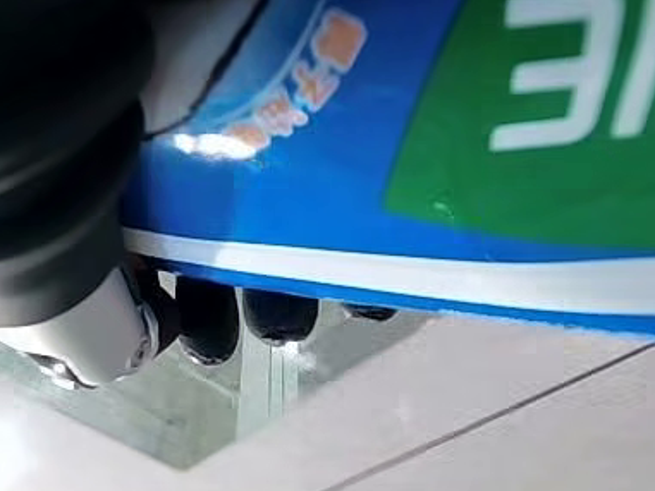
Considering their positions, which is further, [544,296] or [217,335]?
[217,335]

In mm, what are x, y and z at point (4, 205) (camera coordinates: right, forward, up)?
(-40, 64, 5)

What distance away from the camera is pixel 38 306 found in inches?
3.29

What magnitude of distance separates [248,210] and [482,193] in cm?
3.6

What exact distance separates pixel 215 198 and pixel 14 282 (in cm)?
3.5

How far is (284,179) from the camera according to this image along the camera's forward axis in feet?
0.290

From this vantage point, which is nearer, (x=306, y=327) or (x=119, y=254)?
(x=119, y=254)

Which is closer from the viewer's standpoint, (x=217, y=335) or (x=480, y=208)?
(x=480, y=208)

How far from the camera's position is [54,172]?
6.6 centimetres

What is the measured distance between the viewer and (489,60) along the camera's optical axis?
0.262ft

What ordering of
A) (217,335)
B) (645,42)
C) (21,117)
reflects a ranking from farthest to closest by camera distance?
1. (217,335)
2. (645,42)
3. (21,117)

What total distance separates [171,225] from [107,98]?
1.37 inches

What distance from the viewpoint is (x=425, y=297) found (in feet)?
0.288

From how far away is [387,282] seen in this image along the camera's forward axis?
0.290 ft

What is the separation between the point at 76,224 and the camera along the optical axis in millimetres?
74

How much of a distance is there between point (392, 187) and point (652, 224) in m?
0.031

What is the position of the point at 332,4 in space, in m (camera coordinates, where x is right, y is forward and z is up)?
(0.000, 0.078, 0.032)

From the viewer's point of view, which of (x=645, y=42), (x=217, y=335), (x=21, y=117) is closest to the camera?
(x=21, y=117)

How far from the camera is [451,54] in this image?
76 mm

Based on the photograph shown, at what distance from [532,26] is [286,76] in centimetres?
3.2

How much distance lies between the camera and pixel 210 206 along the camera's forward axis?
0.310ft

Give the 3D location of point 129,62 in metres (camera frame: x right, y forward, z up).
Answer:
(-0.025, 0.069, 0.023)
